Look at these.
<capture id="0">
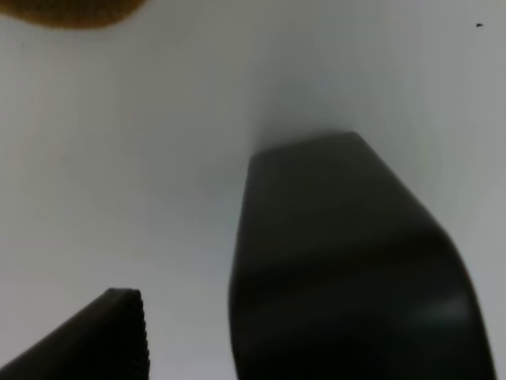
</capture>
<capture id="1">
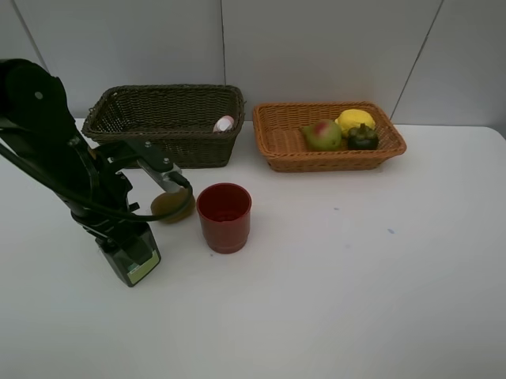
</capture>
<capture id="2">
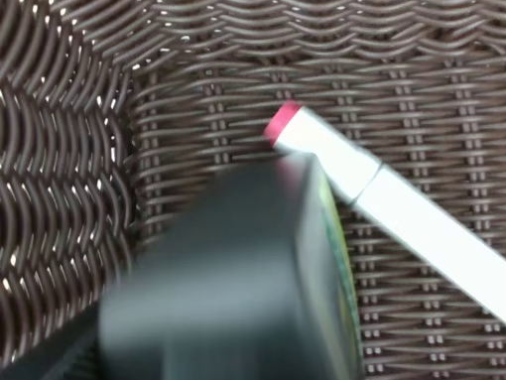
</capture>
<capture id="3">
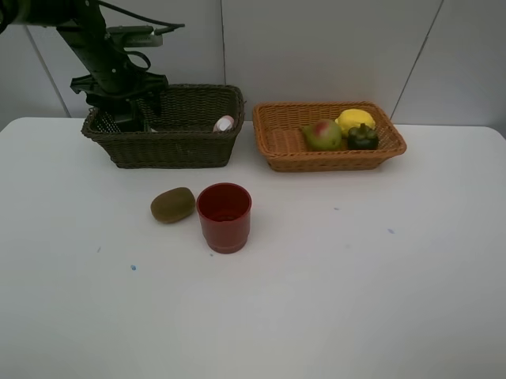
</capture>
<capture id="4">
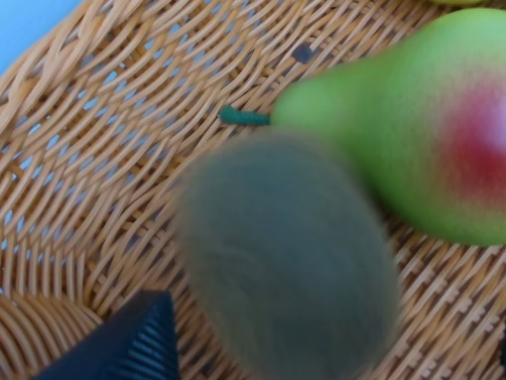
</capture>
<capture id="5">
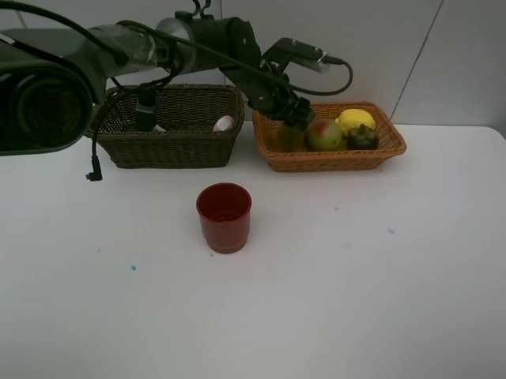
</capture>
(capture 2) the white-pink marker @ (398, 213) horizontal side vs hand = Right
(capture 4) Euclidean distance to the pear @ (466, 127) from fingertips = 64 millimetres
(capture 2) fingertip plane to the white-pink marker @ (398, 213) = 74 millimetres
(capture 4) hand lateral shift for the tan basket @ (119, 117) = Left 69 millimetres
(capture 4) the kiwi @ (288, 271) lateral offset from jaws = Left 12 millimetres
